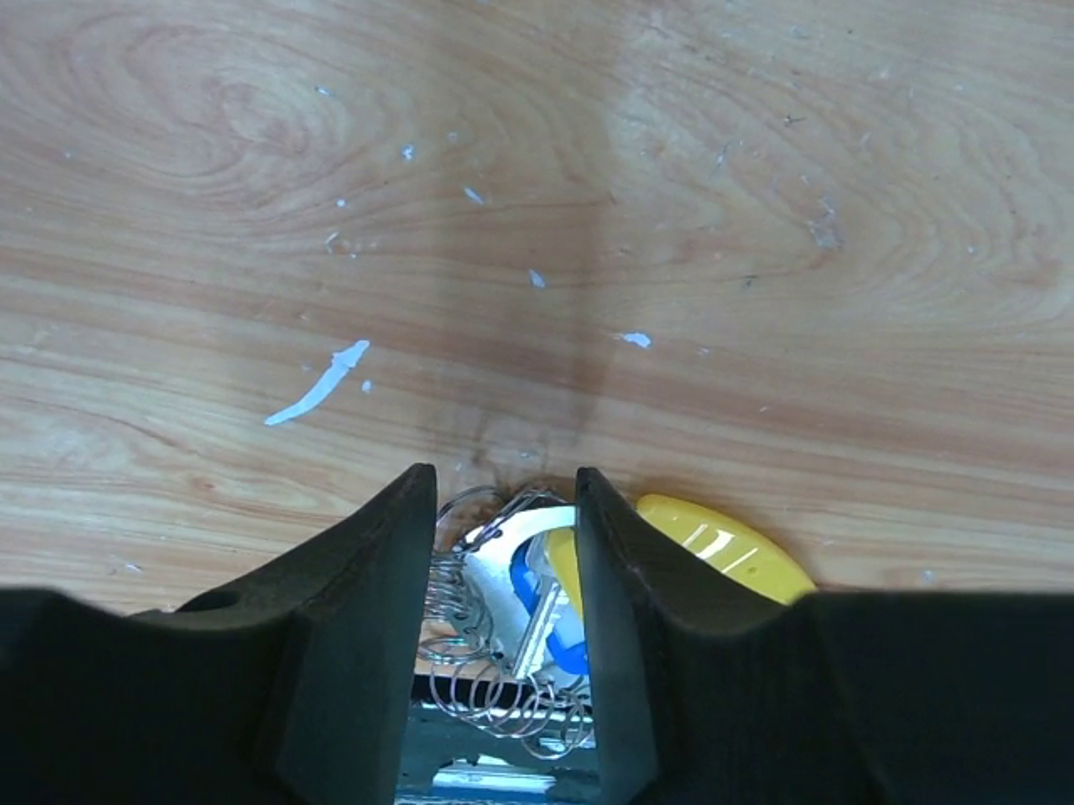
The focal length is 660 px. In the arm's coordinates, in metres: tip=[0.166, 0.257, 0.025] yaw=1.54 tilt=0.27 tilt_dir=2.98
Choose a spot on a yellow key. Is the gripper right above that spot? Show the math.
Yellow key: pixel (730, 547)
Where the gripper would land: (503, 450)
Gap right in the image: about 0.059 m
Gap up in the image: about -0.029 m
Image right, in the arm's axes = (cos(yaw), sin(yaw)) = (cos(1.54), sin(1.54)) = (0.031, 1.000)
Image up, in the arm's axes = (-sin(yaw), cos(yaw)) = (-1.000, 0.031)
Move = gap right * image right + gap up * image up = 0.059 * (0.031, 1.000) + (-0.029) * (-1.000, 0.031) = (0.031, 0.058) m
New position = tip + move = (0.166, 0.257) + (0.031, 0.058) = (0.197, 0.315) m
Distance to move = sqrt(0.031^2 + 0.058^2) = 0.066 m
Lined up (within 0.02 m)? 0.066 >= 0.02, so no
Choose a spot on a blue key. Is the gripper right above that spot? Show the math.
Blue key: pixel (547, 594)
Where the gripper would land: (503, 450)
Gap right in the image: about 0.011 m
Gap up in the image: about -0.044 m
Image right, in the arm's axes = (cos(yaw), sin(yaw)) = (cos(1.54), sin(1.54)) = (0.031, 1.000)
Image up, in the arm's axes = (-sin(yaw), cos(yaw)) = (-1.000, 0.031)
Move = gap right * image right + gap up * image up = 0.011 * (0.031, 1.000) + (-0.044) * (-1.000, 0.031) = (0.044, 0.010) m
New position = tip + move = (0.166, 0.257) + (0.044, 0.010) = (0.210, 0.267) m
Distance to move = sqrt(0.044^2 + 0.010^2) = 0.045 m
Lined up (within 0.02 m)? 0.045 >= 0.02, so no
